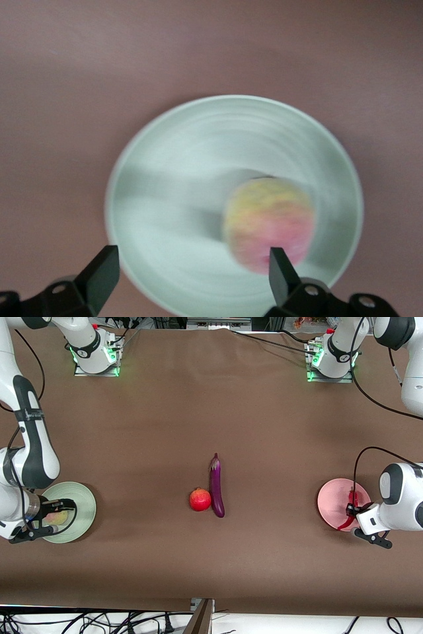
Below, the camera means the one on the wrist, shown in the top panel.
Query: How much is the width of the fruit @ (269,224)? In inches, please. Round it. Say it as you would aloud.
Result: three inches
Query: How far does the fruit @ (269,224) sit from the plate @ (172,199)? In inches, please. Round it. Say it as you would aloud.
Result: four inches
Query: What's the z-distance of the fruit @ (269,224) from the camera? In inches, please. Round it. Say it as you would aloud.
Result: eight inches
